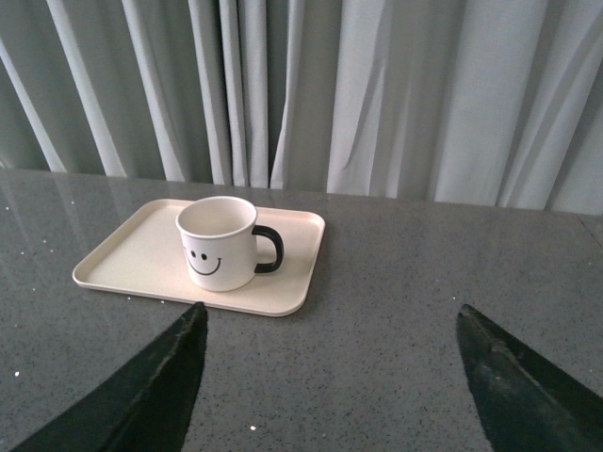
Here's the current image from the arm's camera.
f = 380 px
Work out how far point (372, 152) is from the camera's viewpoint. Use inches. Digits only.
Answer:
24.1
What is the distance between the camera and point (284, 364)? Use inches. Digits only.
Answer:
14.7
whats closer to the camera point (24, 323) or point (260, 406)
Answer:
point (260, 406)
Please report the distance between the lens and point (112, 175). Use inches. Digits only.
Answer:
30.2
How far is point (260, 406) from point (74, 218)? Use inches. Digits only.
Answer:
18.7
